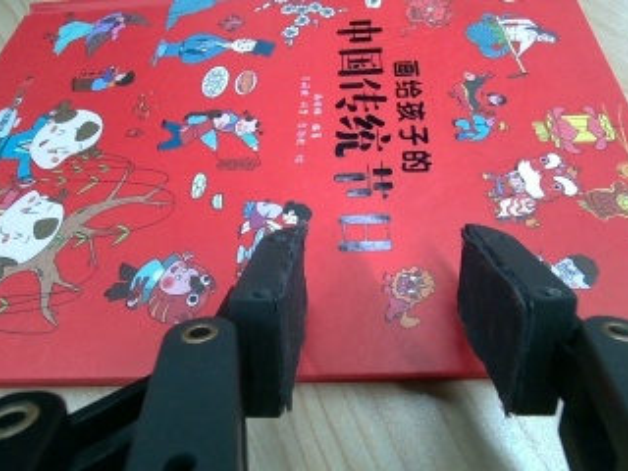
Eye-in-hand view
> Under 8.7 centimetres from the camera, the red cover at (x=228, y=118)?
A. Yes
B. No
B
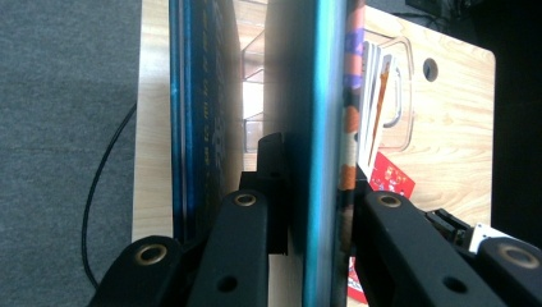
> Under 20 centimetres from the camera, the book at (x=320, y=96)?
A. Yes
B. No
A
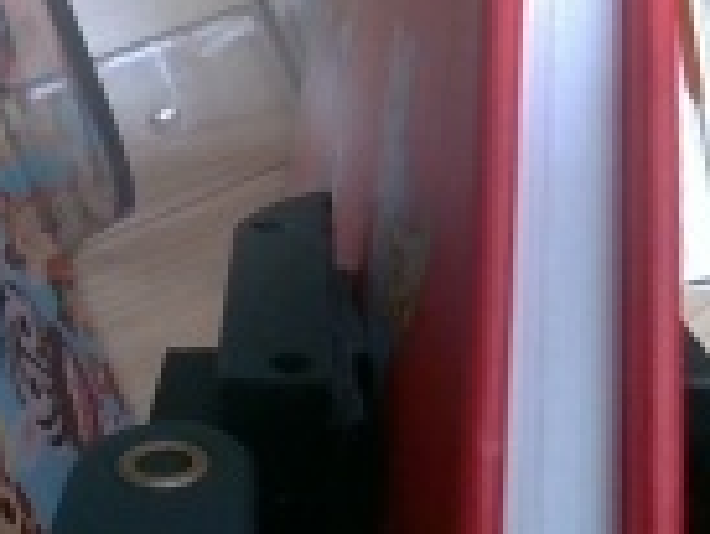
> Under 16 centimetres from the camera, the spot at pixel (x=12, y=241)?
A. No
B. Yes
A
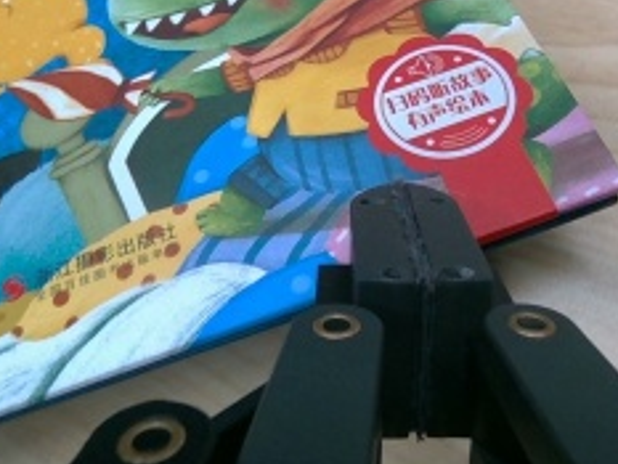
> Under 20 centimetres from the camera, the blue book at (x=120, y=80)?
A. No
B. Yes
B
